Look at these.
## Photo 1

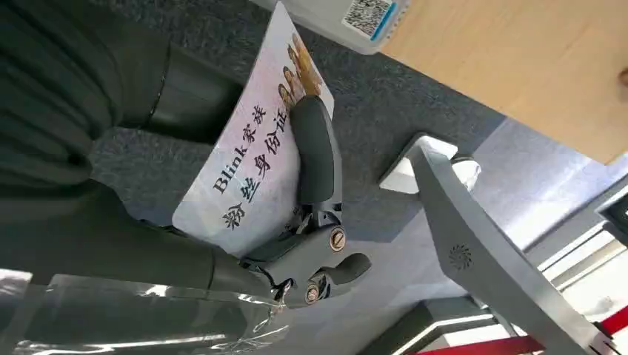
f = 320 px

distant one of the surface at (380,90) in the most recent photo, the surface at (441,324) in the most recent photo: The surface at (441,324) in the most recent photo.
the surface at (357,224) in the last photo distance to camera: 1.76 m.
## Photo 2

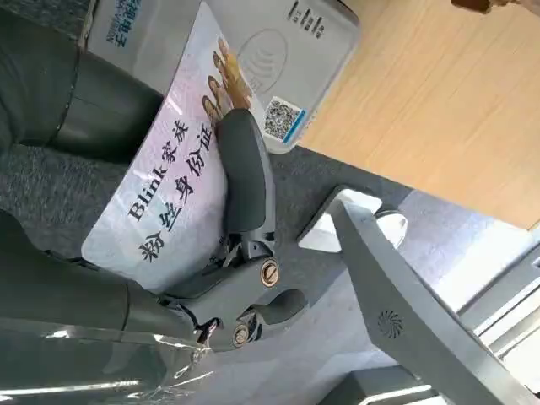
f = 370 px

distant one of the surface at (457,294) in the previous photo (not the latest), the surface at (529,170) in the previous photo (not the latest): The surface at (457,294) in the previous photo (not the latest).
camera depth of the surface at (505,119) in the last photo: 0.35 m.
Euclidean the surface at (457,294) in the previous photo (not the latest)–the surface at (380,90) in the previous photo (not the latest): 2.90 m.
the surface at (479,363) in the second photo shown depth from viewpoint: 1.09 m.
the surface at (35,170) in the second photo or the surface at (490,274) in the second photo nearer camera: The surface at (35,170) in the second photo.
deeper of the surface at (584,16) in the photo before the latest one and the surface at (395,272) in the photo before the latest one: The surface at (395,272) in the photo before the latest one.
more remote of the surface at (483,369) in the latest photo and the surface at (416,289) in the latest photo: The surface at (416,289) in the latest photo.
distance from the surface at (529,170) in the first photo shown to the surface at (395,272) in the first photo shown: 1.12 m.
